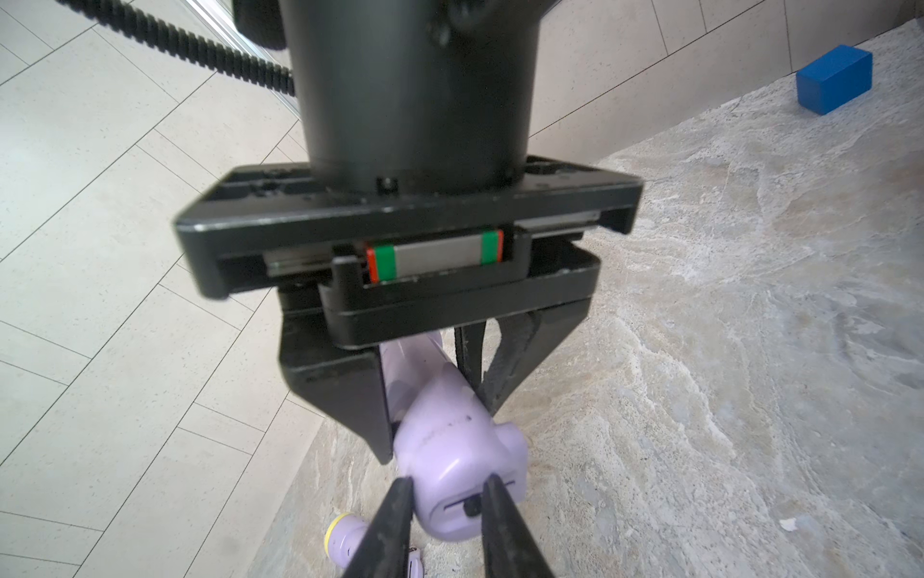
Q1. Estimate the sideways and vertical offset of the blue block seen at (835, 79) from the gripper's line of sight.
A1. 30.0 cm to the right / 12.0 cm up.

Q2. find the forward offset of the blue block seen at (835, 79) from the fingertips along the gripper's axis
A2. About 23.5 cm.

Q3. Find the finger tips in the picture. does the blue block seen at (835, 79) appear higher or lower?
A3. Higher.

